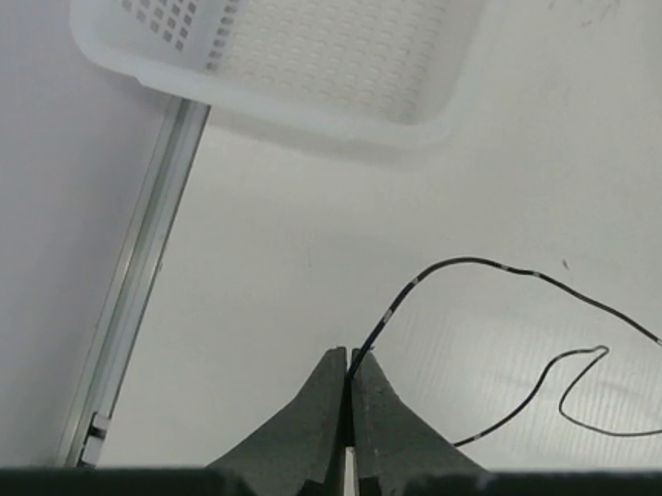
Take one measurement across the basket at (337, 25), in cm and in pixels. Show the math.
True size ≈ 26.5 cm
Edges: (72, 30), (496, 30)
Size in pixels = 496 - 72 = 424 px
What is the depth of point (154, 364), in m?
0.472
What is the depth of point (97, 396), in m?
0.500
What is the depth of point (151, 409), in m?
0.470
